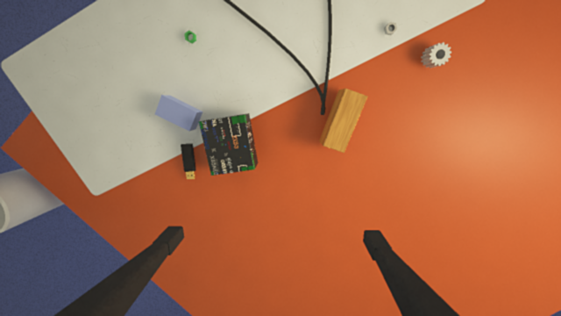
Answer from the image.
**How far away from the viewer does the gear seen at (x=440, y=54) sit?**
About 0.288 metres.

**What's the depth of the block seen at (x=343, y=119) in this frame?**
About 0.284 metres.

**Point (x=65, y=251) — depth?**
About 1.319 metres.

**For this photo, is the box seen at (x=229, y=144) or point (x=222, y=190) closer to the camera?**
The box seen at (x=229, y=144).

